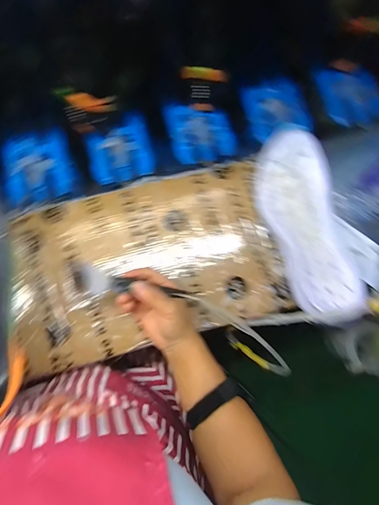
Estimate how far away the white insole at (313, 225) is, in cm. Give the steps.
Edges: (276, 132), (334, 321)
Physical size ~ 27.5 cm
Size in the image = sqrt((334 - 276)**2 + (321 - 132)**2) = 198 px
Focal length ~ 300 px
Depth = focal length * physical size / size in the image = 300 * 27.5 / 198 = 41.7 cm
